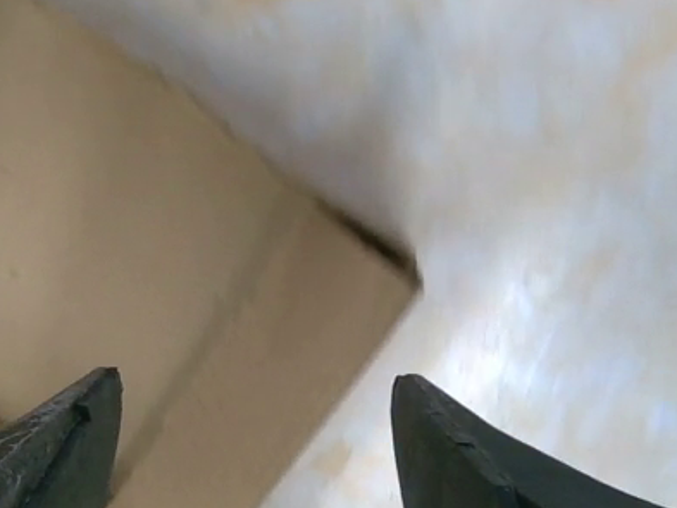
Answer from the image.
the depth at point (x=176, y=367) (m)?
around 0.30 m

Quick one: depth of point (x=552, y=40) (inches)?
around 11 in

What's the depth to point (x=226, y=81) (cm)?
around 28 cm

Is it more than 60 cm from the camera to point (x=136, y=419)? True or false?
false

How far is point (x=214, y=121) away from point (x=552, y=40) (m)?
around 0.14 m

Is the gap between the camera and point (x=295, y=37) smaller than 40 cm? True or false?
true

